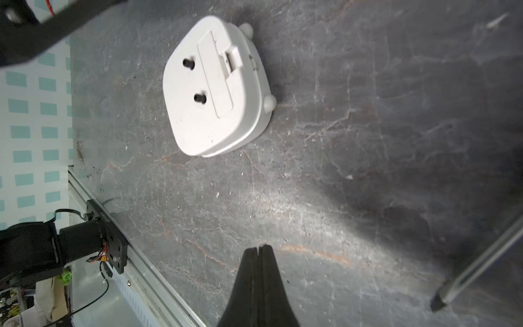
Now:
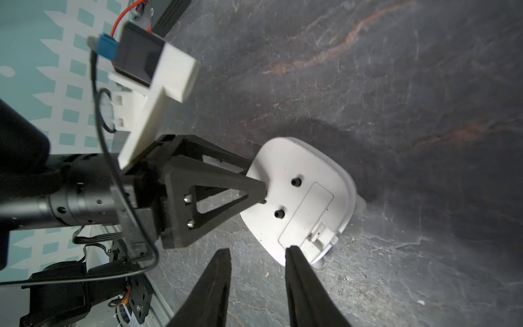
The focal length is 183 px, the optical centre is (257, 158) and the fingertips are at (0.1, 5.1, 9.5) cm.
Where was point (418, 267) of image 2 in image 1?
[347, 142]
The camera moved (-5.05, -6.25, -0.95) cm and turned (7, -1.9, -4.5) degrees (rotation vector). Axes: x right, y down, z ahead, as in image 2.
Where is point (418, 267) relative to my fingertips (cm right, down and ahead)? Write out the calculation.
Same point in image 1: (347, 142)
Lens distortion: small, but non-square pixels can throw off triangulation
Depth ≈ 13.0 cm
Right of the camera ≈ 11.5 cm
Down from the camera ≈ 7.2 cm
Offset = (right, down, depth) − fingertips = (11.5, 7.2, 13.0) − (0.1, 5.1, 9.5) = (11.4, 2.1, 3.5) cm
Between the fingers? no
